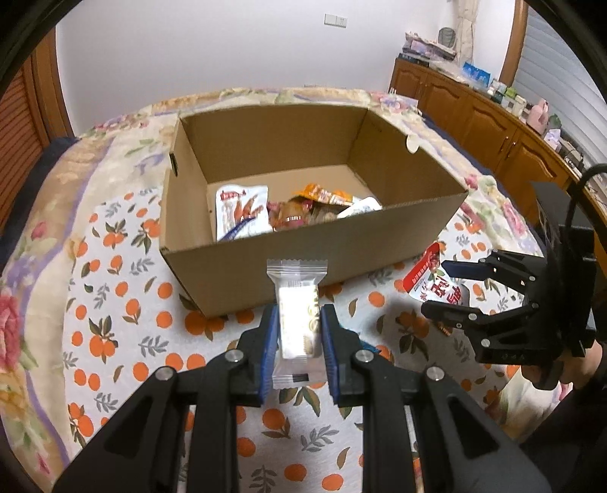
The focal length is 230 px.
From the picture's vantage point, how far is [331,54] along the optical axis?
4.132ft

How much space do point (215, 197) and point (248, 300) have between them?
0.585 ft

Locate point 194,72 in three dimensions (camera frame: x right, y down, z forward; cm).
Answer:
(-71.2, -119.9, 108.5)

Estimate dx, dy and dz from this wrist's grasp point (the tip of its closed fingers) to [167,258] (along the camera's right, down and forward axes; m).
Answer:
(-0.085, -0.031, 0.000)

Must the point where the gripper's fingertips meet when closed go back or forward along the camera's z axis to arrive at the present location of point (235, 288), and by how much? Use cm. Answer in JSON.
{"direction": "forward", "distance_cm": 6.0}

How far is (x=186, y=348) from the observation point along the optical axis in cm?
20.4

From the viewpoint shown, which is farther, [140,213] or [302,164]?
[302,164]

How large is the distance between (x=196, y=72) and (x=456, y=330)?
5.895 ft

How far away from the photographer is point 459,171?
0.57 meters

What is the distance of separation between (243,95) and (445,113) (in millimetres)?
1339

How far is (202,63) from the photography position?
1054 mm

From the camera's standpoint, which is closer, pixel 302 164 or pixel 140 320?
pixel 140 320

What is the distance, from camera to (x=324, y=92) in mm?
776

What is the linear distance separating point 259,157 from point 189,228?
208 mm

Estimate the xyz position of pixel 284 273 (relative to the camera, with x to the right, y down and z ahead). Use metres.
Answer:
(-0.010, 0.013, 0.136)

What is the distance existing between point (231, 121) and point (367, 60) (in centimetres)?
181.6

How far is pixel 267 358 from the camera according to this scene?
0.269ft

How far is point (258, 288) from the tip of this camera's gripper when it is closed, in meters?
0.08

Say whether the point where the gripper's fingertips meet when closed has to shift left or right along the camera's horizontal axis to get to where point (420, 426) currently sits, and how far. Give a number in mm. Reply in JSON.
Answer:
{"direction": "right", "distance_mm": 40}

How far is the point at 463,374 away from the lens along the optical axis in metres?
0.21

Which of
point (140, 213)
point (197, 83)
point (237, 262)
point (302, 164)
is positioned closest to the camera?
point (237, 262)

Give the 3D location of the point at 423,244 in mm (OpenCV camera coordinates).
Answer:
(162, -10, 280)

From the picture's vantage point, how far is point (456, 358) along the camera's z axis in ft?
0.73

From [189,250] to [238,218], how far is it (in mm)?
160

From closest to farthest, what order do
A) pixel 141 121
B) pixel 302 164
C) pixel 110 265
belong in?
pixel 110 265 < pixel 302 164 < pixel 141 121

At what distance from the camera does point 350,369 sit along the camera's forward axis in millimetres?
74

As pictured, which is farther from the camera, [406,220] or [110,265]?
[110,265]
